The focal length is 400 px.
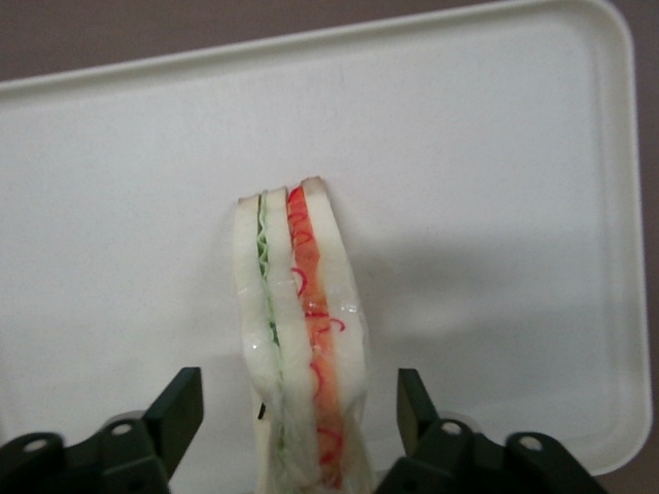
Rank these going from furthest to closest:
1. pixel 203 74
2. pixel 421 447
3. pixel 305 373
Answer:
pixel 203 74, pixel 305 373, pixel 421 447

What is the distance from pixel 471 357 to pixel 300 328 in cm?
12.3

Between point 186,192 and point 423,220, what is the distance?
12.9 centimetres

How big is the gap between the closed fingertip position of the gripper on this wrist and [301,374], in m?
0.019

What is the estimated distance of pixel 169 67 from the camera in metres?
0.206

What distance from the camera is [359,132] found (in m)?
0.213

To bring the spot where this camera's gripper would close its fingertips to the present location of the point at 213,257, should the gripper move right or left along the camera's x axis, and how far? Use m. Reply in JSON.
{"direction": "left", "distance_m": 0.053}

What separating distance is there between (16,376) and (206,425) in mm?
110

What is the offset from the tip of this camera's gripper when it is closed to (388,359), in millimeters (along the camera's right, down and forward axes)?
(45, 9, 66)

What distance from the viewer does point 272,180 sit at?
0.215m

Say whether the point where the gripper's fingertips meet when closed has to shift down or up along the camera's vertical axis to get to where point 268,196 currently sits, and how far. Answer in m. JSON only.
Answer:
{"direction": "up", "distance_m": 0.082}

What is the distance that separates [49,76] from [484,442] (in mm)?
251

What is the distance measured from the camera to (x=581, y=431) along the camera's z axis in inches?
9.46

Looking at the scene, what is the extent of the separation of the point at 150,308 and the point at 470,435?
0.181 m

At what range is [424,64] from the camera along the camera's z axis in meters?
0.209

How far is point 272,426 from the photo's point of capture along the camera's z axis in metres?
0.144

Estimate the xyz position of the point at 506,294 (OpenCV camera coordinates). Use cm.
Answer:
(9.9, 2.4, 22.7)

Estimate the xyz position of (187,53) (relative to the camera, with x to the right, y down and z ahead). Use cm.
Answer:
(-7.4, -10.2, 20.2)

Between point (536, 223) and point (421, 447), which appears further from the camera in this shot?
point (536, 223)

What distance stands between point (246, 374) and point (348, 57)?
18.3 centimetres

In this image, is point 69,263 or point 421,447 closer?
point 421,447

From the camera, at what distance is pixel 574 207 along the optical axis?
221 mm

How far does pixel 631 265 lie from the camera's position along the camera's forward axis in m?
0.226

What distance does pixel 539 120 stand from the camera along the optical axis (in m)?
0.214

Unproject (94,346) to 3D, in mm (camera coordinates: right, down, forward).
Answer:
(-134, 53, 224)

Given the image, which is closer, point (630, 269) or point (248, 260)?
point (248, 260)

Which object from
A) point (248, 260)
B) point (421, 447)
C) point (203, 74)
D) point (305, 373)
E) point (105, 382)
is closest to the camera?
point (421, 447)
